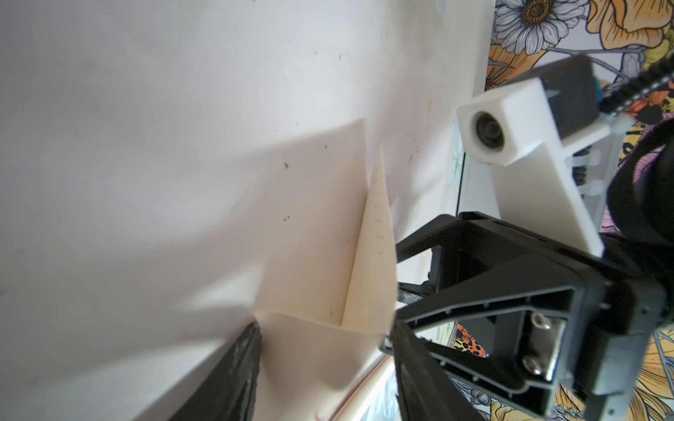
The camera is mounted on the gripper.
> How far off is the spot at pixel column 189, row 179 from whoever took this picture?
approximately 67 millimeters
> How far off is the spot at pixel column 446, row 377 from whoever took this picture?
approximately 66 millimeters
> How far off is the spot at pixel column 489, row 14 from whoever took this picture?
approximately 379 millimeters
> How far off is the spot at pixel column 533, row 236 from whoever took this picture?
approximately 132 millimeters
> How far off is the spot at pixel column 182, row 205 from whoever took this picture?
approximately 67 millimeters
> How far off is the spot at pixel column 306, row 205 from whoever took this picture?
approximately 106 millimeters
